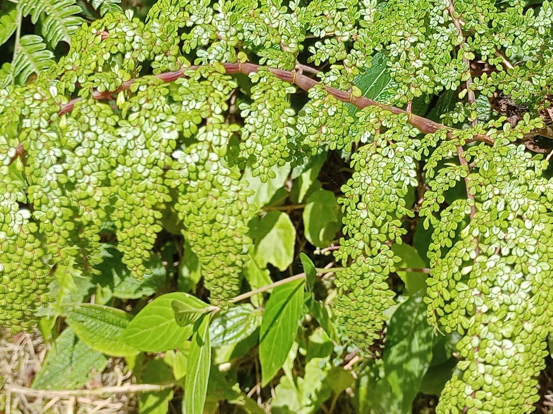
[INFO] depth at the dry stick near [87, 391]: 25.3 inches
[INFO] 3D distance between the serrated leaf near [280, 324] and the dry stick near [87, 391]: 10.3 inches
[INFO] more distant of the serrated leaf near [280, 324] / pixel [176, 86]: the serrated leaf near [280, 324]
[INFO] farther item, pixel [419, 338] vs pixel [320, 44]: pixel [419, 338]
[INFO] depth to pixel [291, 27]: 15.9 inches
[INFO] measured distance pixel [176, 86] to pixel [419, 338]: 8.3 inches
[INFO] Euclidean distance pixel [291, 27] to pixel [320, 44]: 0.6 inches
